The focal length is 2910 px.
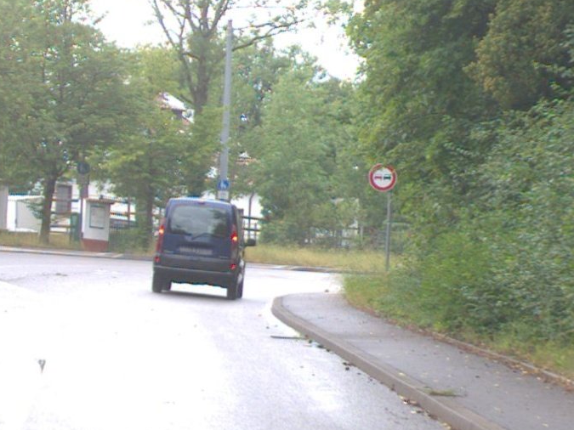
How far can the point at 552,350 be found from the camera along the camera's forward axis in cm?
2806

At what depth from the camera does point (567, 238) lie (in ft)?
101

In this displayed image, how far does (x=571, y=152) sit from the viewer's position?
108ft

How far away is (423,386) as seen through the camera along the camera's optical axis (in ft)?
82.3

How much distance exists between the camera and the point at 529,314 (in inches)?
1256

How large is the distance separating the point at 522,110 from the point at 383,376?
12.6 m

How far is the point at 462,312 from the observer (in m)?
36.4

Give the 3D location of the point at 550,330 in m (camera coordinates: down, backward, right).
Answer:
(1.18, -29.96, 2.72)

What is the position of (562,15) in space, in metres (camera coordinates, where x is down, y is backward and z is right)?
(-2.48, -36.47, 3.45)

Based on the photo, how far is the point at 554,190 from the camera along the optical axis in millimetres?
35193

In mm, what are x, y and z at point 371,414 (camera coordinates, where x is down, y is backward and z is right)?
(1483, -21791, 632)

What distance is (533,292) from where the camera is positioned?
1235 inches

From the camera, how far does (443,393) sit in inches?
932
